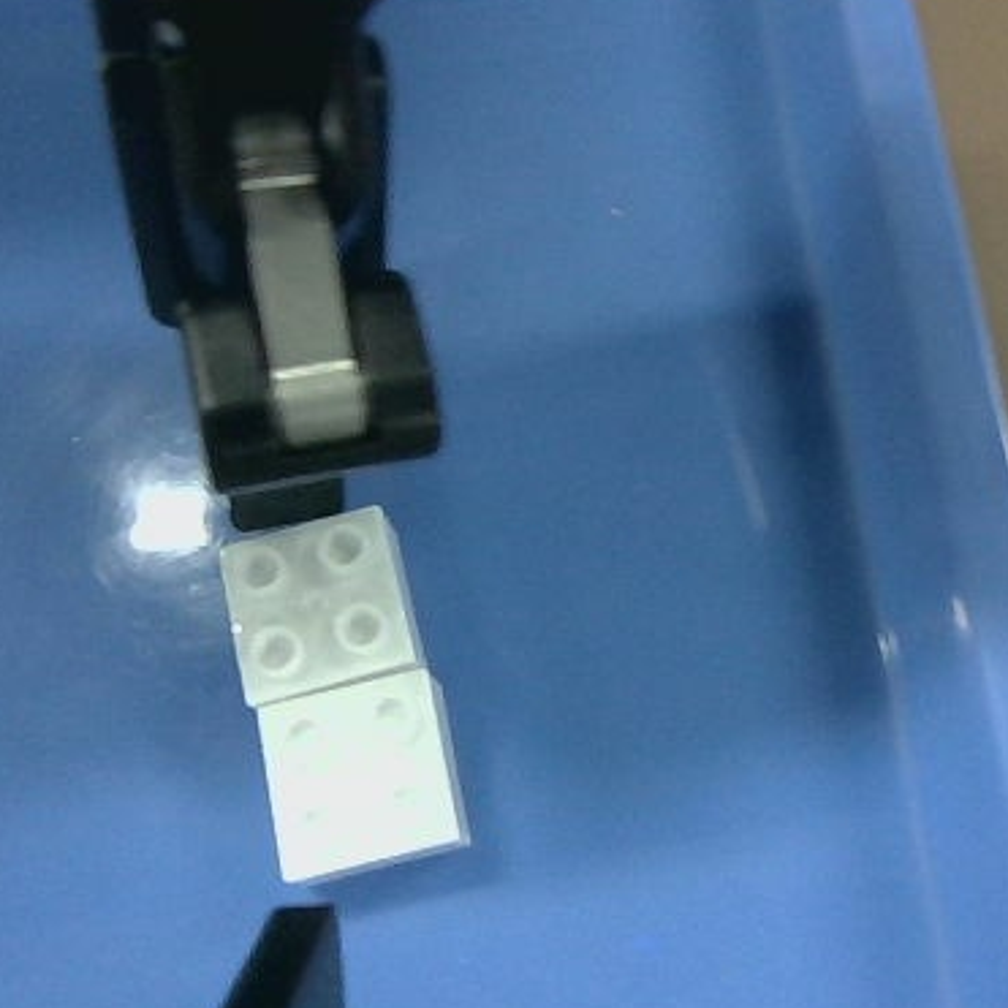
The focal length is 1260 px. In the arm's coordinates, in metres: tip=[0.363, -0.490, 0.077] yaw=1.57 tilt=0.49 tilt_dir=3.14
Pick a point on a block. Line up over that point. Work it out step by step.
Block: pixel (321, 609)
Going straight down, the gripper lands at: (665, 950)
Offset right in the image ≈ -0.061 m
Offset up in the image ≈ 0.059 m
Image right, in the arm's axes = (cos(yaw), sin(yaw)) = (cos(1.57), sin(1.57)) = (0.001, 1.000)
Image up, in the arm's axes = (-sin(yaw), cos(yaw)) = (-1.000, 0.001)
Move = offset right · image right + offset up · image up = -0.061 · (0.001, 1.000) + 0.059 · (-1.000, 0.001) = (-0.059, -0.061) m
Goal = tip + move = (0.363, -0.490) + (-0.059, -0.061) = (0.304, -0.551) m
Length of the move = √((-0.059)² + (-0.061)²) = 0.085 m
Lined up before moving (within 0.02 m)? 0.085 ≥ 0.02, so no
